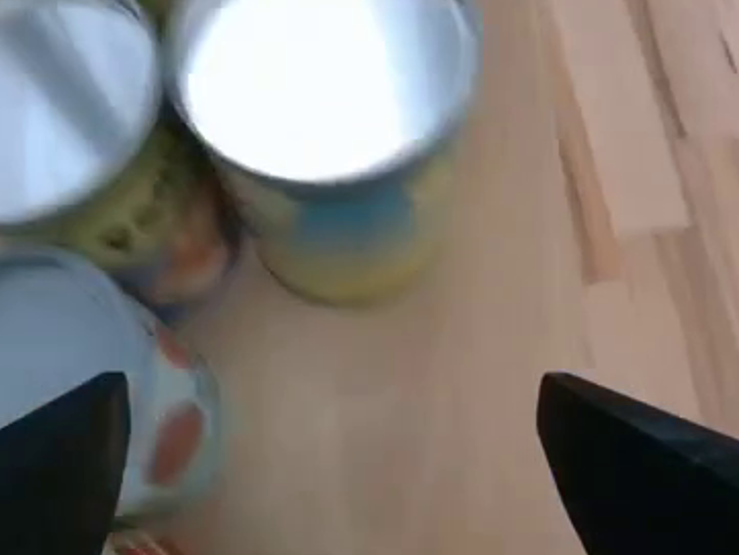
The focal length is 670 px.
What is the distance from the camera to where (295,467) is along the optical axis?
0.209m

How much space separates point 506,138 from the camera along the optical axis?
0.801 ft

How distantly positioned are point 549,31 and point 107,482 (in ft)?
1.355

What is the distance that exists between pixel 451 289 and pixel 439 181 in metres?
0.072

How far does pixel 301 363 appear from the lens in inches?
8.62

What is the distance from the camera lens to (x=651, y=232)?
1.280 feet

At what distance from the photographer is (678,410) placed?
0.363 metres

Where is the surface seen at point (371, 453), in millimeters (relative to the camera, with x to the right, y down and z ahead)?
(0, 56, 211)

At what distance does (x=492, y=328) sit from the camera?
224mm

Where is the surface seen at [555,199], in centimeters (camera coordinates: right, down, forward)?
(6.3, -2.7, 23.7)

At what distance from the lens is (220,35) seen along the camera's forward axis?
0.467ft

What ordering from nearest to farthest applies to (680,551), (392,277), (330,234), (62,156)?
(680,551), (62,156), (330,234), (392,277)

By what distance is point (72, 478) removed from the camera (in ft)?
0.254

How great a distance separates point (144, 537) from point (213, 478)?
0.093 feet

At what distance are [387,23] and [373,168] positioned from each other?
1.35 inches

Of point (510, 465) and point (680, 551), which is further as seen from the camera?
point (510, 465)

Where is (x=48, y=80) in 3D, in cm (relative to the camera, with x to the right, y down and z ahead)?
(-7.2, -4.4, 14.0)

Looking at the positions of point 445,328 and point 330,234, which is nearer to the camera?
point 330,234

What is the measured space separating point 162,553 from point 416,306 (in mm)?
111

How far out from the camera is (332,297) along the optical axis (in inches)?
8.39

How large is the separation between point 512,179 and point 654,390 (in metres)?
0.185

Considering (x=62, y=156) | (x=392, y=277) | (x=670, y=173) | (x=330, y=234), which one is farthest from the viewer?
(x=670, y=173)

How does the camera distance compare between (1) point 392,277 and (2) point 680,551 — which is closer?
(2) point 680,551
